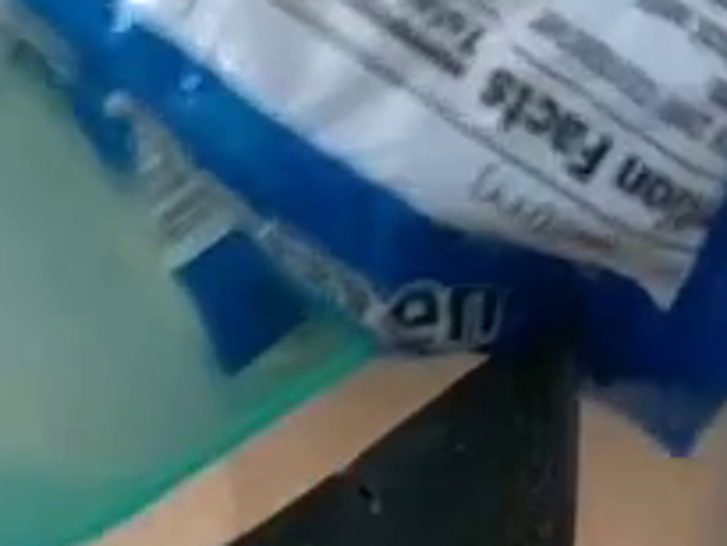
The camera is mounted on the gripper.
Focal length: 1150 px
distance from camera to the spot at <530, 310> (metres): 0.102
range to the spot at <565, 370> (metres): 0.094
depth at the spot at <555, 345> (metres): 0.098
